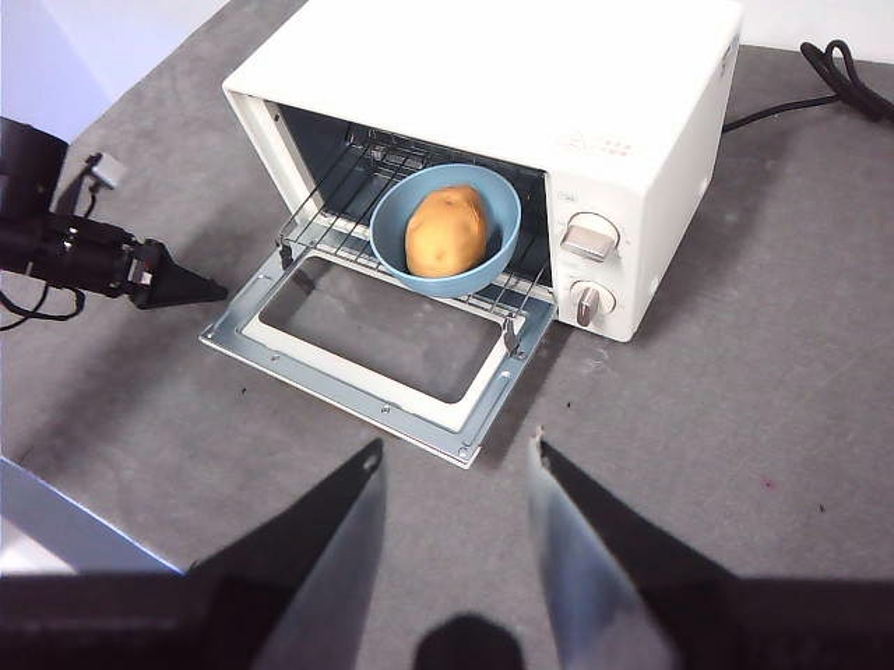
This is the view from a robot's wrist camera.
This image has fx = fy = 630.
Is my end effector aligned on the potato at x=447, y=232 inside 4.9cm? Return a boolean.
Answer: true
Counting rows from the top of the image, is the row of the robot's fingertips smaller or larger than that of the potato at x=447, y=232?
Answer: larger
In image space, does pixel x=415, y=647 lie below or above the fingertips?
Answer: below
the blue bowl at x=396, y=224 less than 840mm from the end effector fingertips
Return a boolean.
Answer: true
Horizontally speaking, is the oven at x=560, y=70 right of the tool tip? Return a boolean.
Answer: true
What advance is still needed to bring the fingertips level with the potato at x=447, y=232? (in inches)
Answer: 13.9
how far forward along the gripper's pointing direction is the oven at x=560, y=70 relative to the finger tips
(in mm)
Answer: 370
